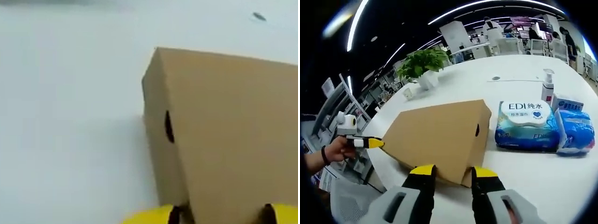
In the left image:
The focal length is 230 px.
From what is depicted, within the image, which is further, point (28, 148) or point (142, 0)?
point (142, 0)

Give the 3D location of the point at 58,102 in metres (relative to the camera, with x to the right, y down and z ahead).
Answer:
(-0.105, -0.010, 0.245)

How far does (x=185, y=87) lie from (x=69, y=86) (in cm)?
16.3

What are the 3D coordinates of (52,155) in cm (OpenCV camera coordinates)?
(-9.7, 4.1, 20.7)

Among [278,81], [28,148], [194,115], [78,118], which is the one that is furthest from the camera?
[78,118]

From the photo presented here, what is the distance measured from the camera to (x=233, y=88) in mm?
155

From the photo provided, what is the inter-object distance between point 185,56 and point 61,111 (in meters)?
0.149

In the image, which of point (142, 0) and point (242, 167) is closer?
point (242, 167)

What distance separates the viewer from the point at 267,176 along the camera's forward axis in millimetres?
120

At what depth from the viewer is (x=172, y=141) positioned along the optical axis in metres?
0.137

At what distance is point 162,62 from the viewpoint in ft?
0.540

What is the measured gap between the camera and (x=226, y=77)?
160 millimetres

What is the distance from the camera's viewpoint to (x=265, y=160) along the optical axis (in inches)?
4.95

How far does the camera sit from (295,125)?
144 millimetres

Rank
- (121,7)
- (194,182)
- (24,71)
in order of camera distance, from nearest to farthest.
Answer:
(194,182) < (24,71) < (121,7)

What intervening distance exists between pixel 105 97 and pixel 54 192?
12.1 centimetres

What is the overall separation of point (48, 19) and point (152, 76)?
0.265 metres

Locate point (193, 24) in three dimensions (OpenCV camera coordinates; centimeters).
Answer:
(7.6, -16.2, 39.3)

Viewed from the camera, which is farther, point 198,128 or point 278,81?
point 278,81

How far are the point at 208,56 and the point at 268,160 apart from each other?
91mm

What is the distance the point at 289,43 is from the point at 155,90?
1.424ft

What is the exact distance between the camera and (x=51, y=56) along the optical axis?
0.286 metres

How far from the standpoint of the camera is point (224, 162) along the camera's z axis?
12.3 cm
